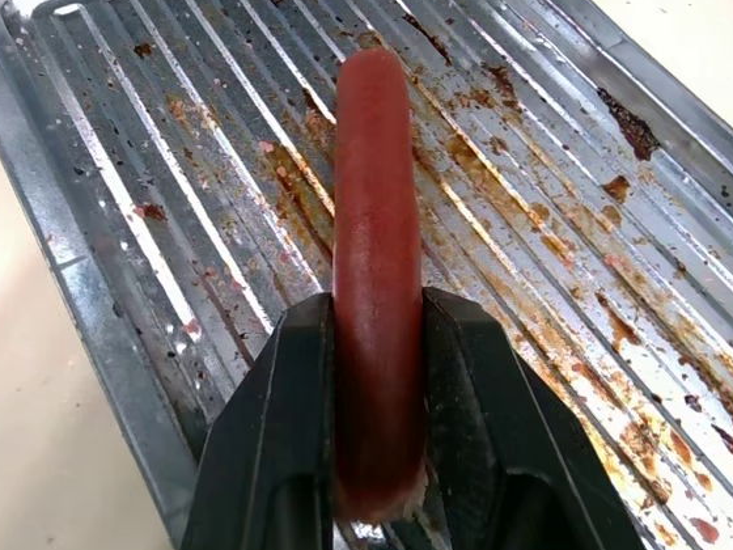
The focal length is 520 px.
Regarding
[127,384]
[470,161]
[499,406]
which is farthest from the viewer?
[470,161]

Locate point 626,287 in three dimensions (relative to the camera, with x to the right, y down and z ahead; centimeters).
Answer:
(5.9, 0.3, 11.9)

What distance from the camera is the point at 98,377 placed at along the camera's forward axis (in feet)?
0.324

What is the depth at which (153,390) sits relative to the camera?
9.7cm

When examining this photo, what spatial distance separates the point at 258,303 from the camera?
0.353 feet

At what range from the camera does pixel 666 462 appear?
105mm

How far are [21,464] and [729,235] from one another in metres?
0.168

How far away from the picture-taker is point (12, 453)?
0.341ft

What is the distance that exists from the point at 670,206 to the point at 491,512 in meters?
0.103

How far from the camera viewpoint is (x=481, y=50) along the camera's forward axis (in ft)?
0.469

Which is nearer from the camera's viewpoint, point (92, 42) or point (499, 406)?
point (499, 406)

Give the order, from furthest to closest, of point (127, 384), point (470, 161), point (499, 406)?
1. point (470, 161)
2. point (127, 384)
3. point (499, 406)

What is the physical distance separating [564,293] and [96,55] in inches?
5.11

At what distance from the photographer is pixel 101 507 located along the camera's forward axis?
0.101 m

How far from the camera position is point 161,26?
0.443 ft

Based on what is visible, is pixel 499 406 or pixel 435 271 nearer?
pixel 499 406

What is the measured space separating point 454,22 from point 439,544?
13.2 centimetres

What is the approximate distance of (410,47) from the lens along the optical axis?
141mm

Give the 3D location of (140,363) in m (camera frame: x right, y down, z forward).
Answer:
(-0.044, 0.017, 0.099)

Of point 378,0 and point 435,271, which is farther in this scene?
point 378,0

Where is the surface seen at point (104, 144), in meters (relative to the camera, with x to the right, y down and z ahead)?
(-0.062, -0.031, 0.118)

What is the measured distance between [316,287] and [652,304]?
3.00 inches

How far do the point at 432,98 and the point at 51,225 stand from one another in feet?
0.315
